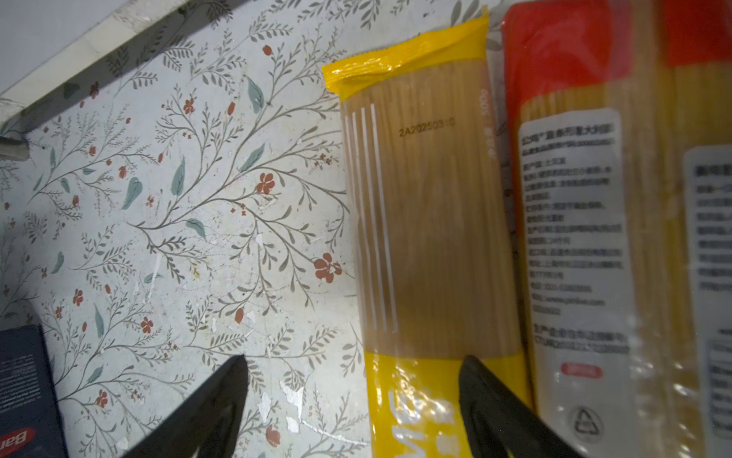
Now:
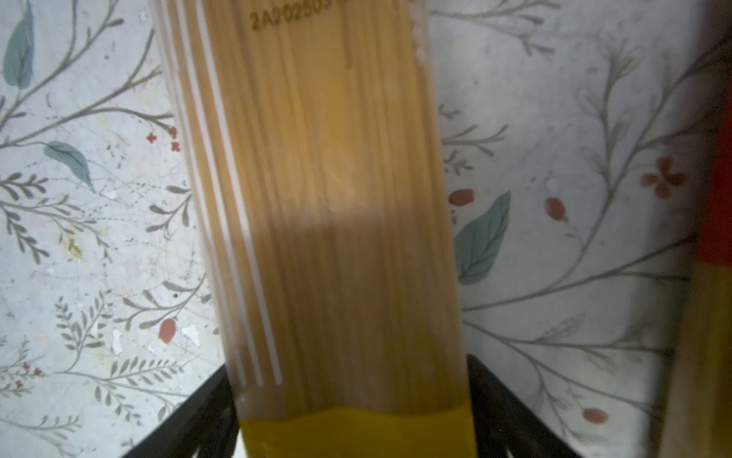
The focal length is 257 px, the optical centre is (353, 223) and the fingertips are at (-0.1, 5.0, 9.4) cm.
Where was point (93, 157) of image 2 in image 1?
[207, 224]
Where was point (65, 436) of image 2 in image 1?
[186, 387]
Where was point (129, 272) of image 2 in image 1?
[221, 283]
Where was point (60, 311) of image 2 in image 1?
[188, 309]
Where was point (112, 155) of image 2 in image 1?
[215, 222]
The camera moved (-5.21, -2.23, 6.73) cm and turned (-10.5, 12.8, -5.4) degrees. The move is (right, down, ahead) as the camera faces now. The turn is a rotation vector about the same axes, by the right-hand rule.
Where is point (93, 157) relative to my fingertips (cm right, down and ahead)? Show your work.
Same point in image 1: (207, 224)
Lens distortion: small
Corrected for the turn = (207, 224) rotated by (10.5, -12.8, 5.4) degrees = (116, 152)
Parallax in x = 116 - 93 = 23 px
Pixels from centre = 116 - 353 = -237 px
Depth = (focal length * move right - pixels from centre * move ahead) / parallax = (257 * (-5.21) - (-237) * 6.73) / 23 = (-1338.97 - (-1595.01)) / 23 = 256.04 / 23 = 11.1 cm
Right of the camera: about -11.2 cm
Down from the camera: about -2.7 cm
Offset = (right, down, depth) - fingertips = (-11.2, -2.7, 11.1) - (-0.1, 5.0, 9.4) = (-11.1, -7.7, 1.7) cm
If I closed now, would that point be between the fingertips? no
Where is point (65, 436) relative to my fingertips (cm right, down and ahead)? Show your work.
Same point in image 1: (186, 387)
Lens distortion: small
Corrected for the turn = (186, 387) rotated by (10.5, -12.8, 5.4) degrees = (97, 331)
Parallax in y = 331 - 436 = -105 px
Pixels from centre = 331 - 223 = 108 px
Depth = (focal length * move down - pixels from centre * move ahead) / parallax = (257 * (-2.23) - 108 * 6.73) / (-105) = (-573.11 - 726.84) / (-105) = -1299.95 / (-105) = 12.4 cm
Right of the camera: about -13.9 cm
Down from the camera: about 9.7 cm
Offset = (right, down, depth) - fingertips = (-13.9, 9.7, 12.4) - (-0.1, 5.0, 9.4) = (-13.8, 4.7, 3.0) cm
If I closed now, would that point be between the fingertips? no
